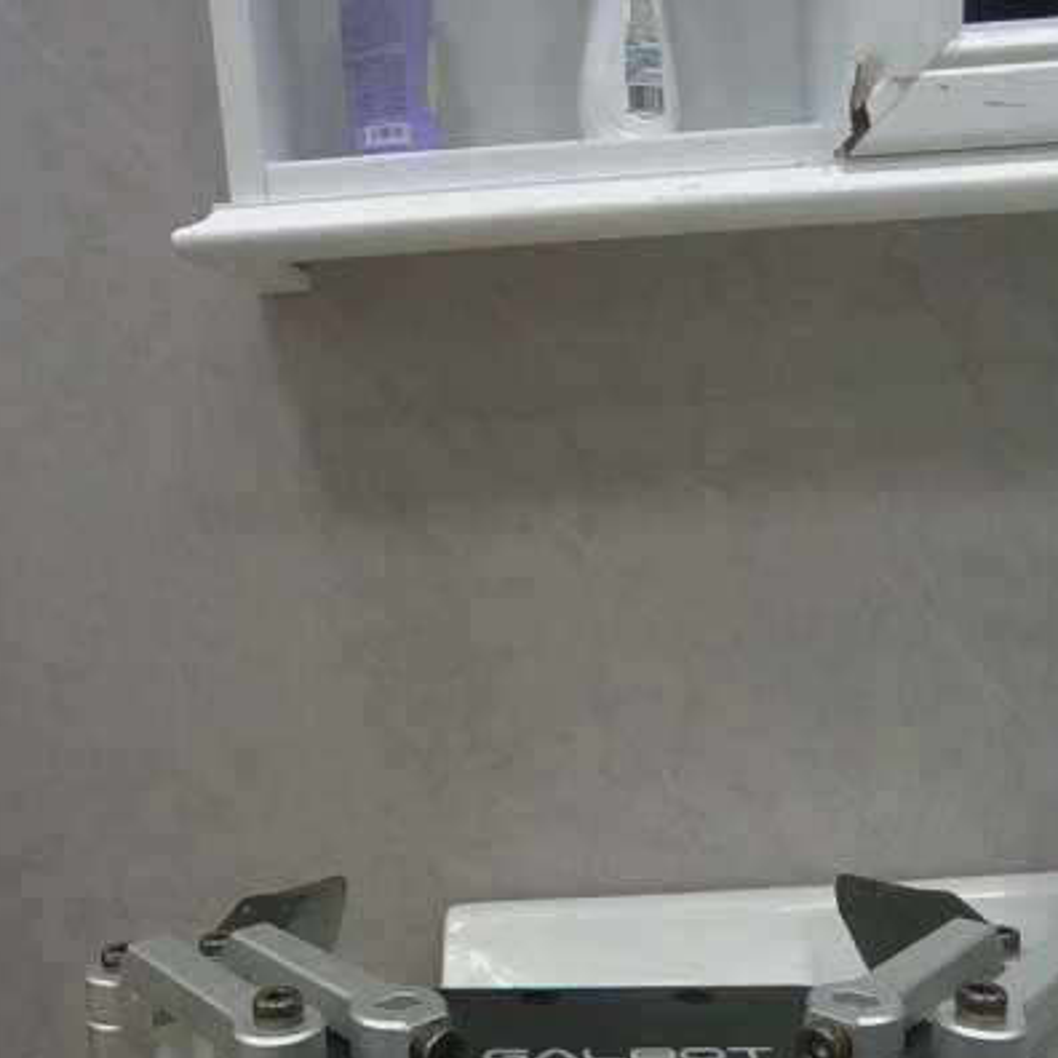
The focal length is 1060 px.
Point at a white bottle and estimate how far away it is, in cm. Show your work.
Location: (626, 65)
Edges: (583, 69), (674, 69)
Span in pixels = 674 - 583 = 91 px
Real span: about 4.3 cm
Distance from the camera = focal length * real span / span in pixels = 1060 * 4.3 / 91 = 50.1 cm
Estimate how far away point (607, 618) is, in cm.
61.5
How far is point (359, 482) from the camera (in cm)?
60.3
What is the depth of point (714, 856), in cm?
64.3
